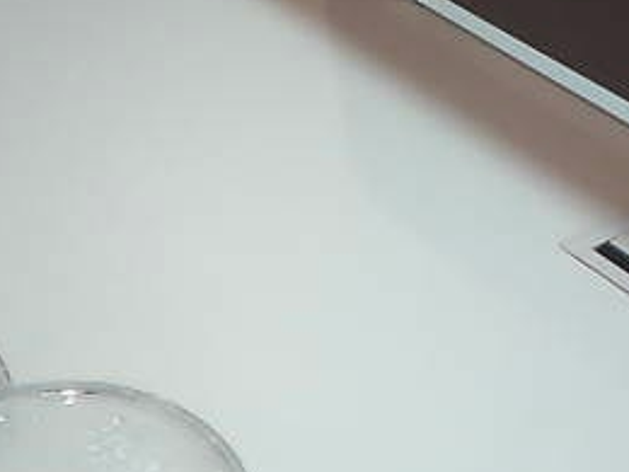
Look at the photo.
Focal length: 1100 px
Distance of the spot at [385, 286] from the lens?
Looks like 59.7 cm.
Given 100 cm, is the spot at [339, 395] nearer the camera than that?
Yes.
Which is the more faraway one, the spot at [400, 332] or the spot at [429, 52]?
The more distant is the spot at [429, 52].
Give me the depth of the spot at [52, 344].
Maybe 52.7 cm.
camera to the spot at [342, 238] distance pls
Maybe 63.1 cm.
